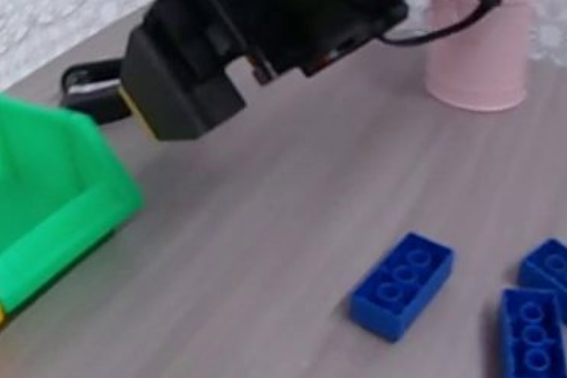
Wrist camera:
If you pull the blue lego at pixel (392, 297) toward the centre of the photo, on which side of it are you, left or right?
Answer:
left
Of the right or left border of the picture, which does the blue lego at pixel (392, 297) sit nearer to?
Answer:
right
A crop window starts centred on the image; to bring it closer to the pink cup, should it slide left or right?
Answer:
right
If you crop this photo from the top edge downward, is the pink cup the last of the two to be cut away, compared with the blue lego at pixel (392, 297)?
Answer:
no
